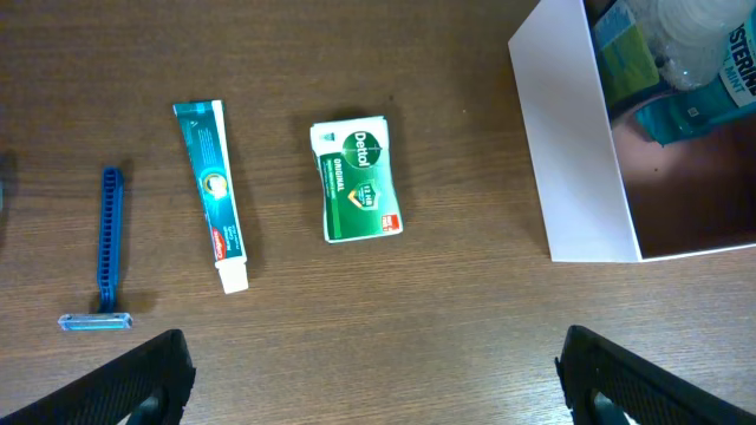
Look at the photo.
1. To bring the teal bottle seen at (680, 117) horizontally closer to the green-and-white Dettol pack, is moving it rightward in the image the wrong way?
yes
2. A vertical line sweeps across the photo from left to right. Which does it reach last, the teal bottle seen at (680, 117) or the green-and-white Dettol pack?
the teal bottle
